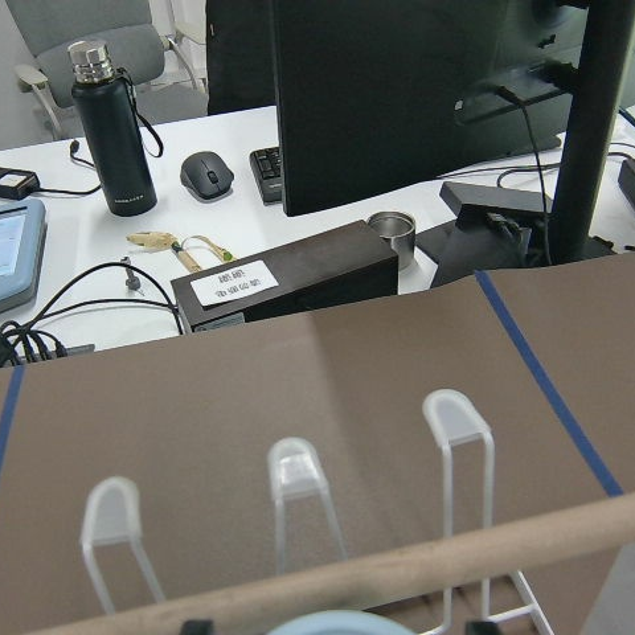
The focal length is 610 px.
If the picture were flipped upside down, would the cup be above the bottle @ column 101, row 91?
yes

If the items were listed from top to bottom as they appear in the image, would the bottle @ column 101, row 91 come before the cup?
yes

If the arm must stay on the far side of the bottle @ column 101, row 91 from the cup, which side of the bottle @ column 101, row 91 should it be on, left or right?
left

